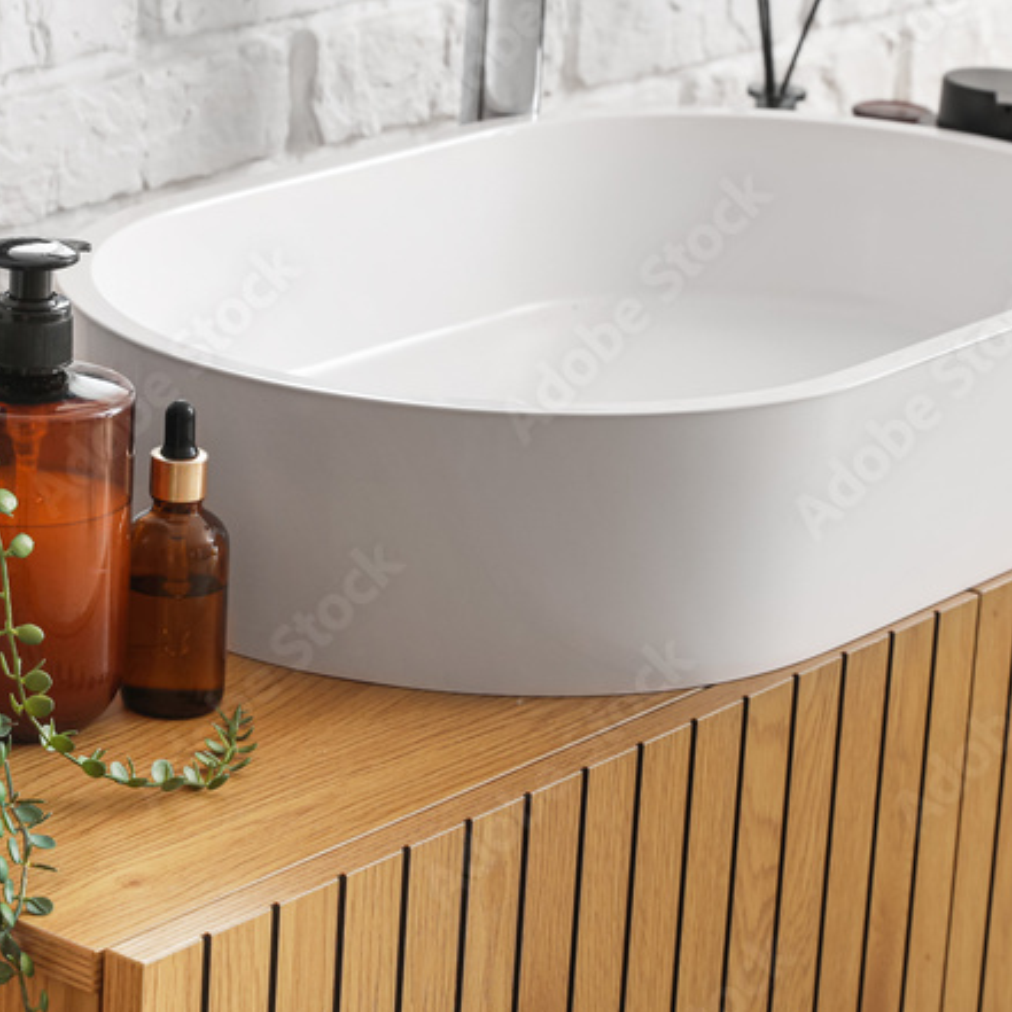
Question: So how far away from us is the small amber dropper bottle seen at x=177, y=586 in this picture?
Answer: 134.1cm

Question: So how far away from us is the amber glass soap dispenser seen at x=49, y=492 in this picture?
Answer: 130.9cm

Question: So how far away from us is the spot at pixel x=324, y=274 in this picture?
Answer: 163.4cm

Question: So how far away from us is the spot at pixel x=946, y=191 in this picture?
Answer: 174.1cm

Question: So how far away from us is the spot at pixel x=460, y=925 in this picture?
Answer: 129.7cm

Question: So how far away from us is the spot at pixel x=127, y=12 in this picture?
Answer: 166.3cm

